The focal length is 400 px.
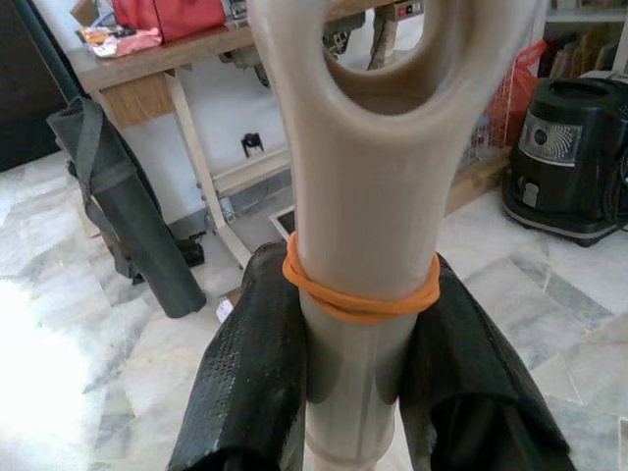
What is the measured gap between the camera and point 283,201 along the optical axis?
1535mm

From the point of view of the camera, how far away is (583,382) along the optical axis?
0.845 metres

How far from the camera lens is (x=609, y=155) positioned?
0.974 metres

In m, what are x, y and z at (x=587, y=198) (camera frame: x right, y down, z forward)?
(0.705, -0.091, 1.048)

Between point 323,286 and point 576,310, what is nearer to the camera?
point 323,286

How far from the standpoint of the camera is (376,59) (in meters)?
1.331

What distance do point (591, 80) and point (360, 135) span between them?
1250 millimetres

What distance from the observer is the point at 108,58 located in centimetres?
84.1

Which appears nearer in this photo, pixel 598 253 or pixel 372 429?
pixel 372 429

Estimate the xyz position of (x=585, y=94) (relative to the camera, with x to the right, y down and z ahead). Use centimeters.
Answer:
(67.4, -35.0, 101.2)

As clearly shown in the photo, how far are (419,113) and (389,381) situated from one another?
0.050 metres

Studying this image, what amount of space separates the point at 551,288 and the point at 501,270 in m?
0.128

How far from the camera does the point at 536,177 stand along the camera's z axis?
1123mm

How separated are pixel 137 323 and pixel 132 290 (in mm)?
156

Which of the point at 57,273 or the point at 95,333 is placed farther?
the point at 57,273

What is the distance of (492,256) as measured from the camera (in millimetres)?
1159

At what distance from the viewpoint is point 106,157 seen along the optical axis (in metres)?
0.915

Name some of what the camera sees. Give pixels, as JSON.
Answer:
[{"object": "orange rubber band", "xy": [360, 302]}]
